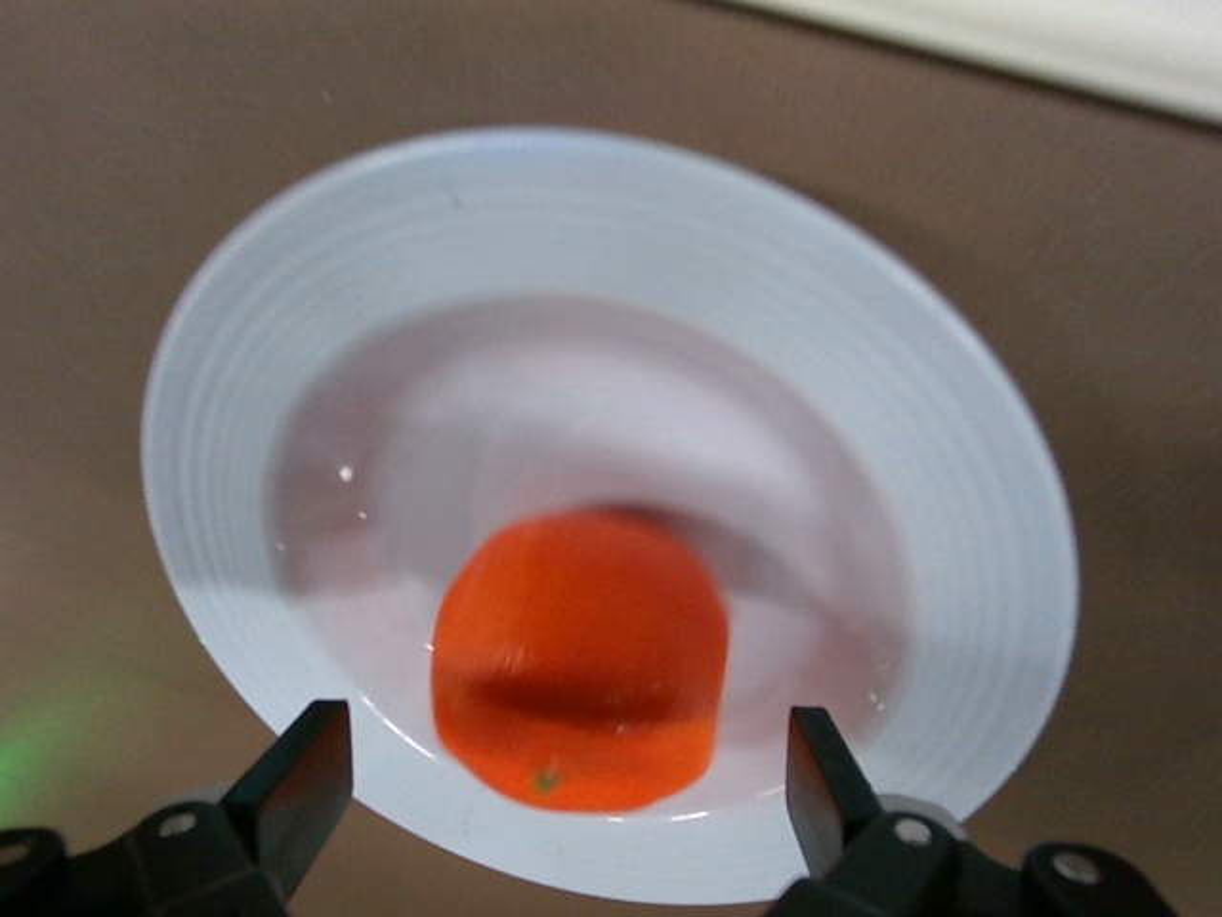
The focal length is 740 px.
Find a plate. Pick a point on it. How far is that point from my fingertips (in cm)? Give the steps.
Where the fingertips would meet: pixel (570, 746), depth ≈ 16.4 cm
Plate: pixel (611, 287), depth ≈ 14.0 cm
Ahead = object depth − fingertip depth = 14.0 − 16.4 = -2.4 cm
Right of the fingertips ≈ 0.9 cm
Down from the fingertips ≈ -9.6 cm
Distance = √(ahead² + right² + down²) = √((-2.4)² + 0.9² + (-9.6)²) = 9.9 cm
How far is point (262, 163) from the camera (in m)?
0.169
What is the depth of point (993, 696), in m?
0.165
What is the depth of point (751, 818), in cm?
21.5
